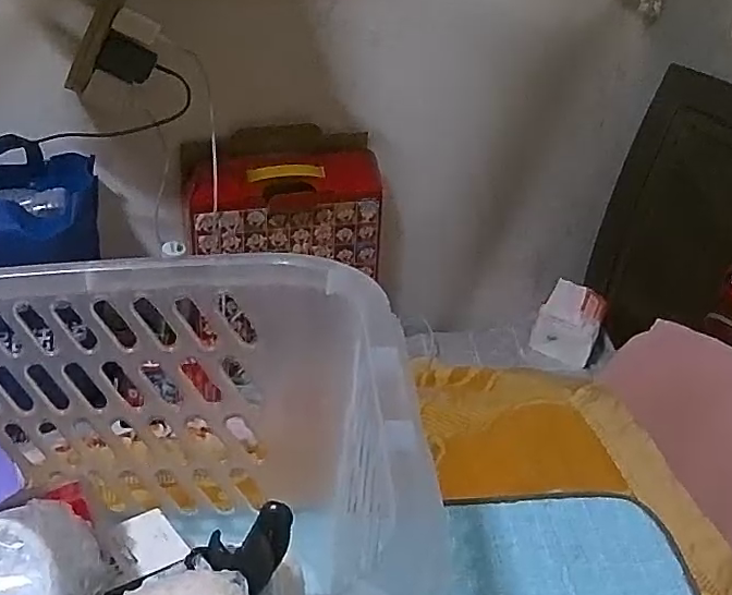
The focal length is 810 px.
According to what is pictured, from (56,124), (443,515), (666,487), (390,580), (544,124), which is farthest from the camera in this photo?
(544,124)

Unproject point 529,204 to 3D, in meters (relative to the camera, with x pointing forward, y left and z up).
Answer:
(1.280, -0.262, 0.152)

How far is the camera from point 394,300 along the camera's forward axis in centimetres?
127.9

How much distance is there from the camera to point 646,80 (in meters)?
1.250

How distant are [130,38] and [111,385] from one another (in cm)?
73.3

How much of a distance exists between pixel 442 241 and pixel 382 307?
98.9cm

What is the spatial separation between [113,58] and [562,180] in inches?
27.86

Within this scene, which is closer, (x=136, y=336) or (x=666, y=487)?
(x=136, y=336)

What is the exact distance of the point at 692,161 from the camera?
1.142m

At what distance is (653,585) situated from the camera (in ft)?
1.110

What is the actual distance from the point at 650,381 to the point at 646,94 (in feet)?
1.959

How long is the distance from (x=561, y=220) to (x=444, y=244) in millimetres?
209

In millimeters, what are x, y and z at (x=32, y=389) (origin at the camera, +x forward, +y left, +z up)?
(327, 143, -37)

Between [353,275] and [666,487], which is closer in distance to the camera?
[353,275]

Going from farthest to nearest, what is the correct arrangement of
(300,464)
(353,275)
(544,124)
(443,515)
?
(544,124), (300,464), (353,275), (443,515)

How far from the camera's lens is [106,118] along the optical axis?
1.001 metres

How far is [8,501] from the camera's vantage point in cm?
29.4

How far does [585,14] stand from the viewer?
3.853ft

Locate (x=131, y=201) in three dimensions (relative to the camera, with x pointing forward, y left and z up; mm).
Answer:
(1057, 309, 135)

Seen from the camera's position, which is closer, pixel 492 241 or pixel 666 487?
pixel 666 487

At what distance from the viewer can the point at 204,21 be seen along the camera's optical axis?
1.006 meters

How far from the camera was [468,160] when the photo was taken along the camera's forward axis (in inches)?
47.84

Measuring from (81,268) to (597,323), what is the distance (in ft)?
3.322
